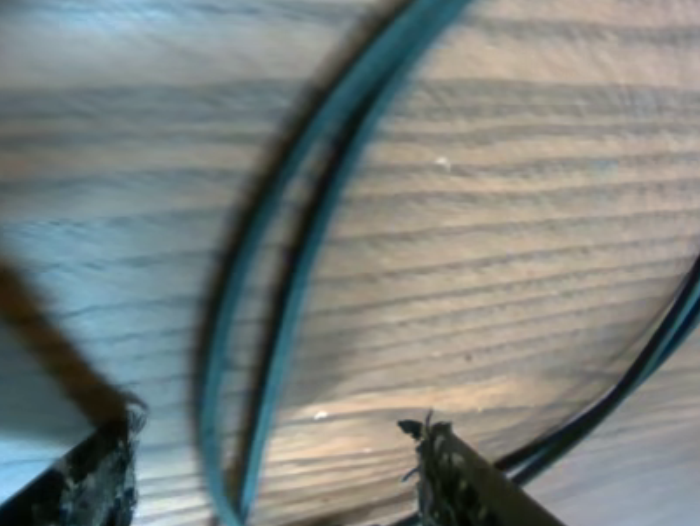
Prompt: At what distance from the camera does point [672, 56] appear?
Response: 0.108 m.

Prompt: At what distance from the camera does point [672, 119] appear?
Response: 0.120 m.

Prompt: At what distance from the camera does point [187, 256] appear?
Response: 0.079 m.

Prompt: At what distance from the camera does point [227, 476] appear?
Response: 0.116 m.

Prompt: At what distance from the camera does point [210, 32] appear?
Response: 0.063 m.

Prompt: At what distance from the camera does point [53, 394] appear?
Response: 0.081 m.

